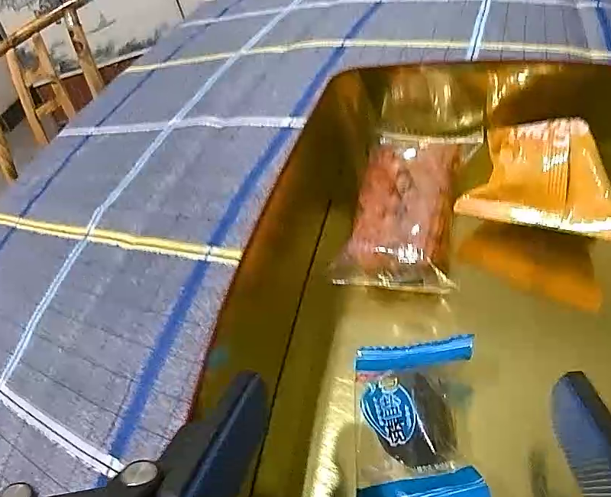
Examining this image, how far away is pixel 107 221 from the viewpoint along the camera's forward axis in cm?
27.7

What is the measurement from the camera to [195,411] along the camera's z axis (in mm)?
116

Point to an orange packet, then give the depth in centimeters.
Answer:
(547, 183), 16.1 centimeters

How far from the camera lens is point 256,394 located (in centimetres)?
10.7

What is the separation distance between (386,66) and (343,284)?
0.105m

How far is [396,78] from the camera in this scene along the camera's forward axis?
0.686 feet

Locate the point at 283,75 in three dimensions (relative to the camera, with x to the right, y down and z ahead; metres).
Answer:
(-0.020, -0.130, 0.341)

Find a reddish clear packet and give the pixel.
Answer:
(405, 213)

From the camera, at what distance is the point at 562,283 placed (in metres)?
0.161

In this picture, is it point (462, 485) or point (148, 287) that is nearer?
point (462, 485)

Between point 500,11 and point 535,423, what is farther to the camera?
point 500,11

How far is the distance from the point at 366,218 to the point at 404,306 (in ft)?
0.124

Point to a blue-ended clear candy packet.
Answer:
(417, 435)

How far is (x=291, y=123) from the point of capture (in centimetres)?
28.9

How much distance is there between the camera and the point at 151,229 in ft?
0.842

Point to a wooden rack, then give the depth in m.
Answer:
[31, 72], 1.059 m

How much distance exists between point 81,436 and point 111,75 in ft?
5.850

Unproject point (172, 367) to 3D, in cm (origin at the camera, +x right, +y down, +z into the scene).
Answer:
(-5.8, 4.9, 19.0)

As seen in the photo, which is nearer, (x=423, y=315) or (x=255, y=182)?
(x=423, y=315)

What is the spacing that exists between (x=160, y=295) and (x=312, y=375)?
0.306 ft

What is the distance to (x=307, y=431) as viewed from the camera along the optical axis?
15.4cm
